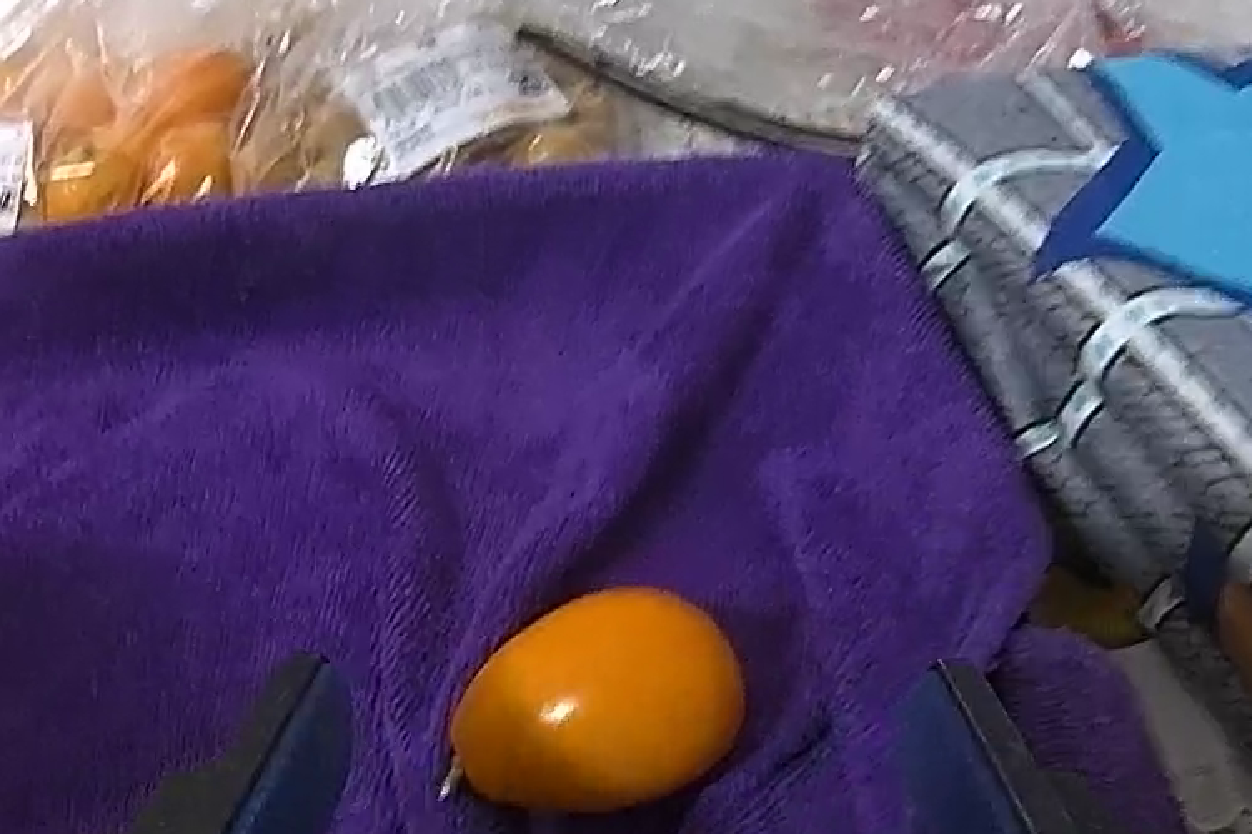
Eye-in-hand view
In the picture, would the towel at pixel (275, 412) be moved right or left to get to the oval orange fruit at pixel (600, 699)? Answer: right
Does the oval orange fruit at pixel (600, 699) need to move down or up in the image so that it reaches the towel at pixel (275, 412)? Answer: up
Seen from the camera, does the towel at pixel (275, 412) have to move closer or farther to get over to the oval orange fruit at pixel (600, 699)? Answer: closer
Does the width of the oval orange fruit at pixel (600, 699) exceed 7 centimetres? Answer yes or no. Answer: no
